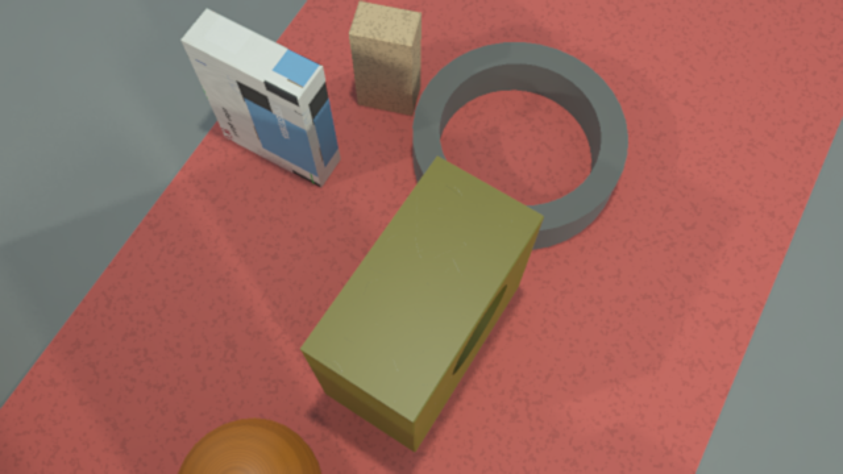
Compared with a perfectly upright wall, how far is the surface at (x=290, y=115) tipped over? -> approximately 0 degrees
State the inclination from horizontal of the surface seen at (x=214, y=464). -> approximately 25 degrees
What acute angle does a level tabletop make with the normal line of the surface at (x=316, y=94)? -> approximately 0 degrees
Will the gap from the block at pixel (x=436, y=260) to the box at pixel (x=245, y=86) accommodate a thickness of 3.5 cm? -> yes
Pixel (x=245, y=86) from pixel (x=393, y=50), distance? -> approximately 6.8 cm
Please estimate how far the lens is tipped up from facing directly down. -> approximately 22 degrees
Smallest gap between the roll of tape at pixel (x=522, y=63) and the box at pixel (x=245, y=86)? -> approximately 3.6 cm
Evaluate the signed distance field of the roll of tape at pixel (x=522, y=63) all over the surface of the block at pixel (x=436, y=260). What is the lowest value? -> approximately 0.7 cm
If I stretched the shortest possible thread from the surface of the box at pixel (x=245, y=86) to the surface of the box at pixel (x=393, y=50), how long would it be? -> approximately 3.1 cm
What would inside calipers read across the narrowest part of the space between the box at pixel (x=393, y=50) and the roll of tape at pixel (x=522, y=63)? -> approximately 0.5 cm
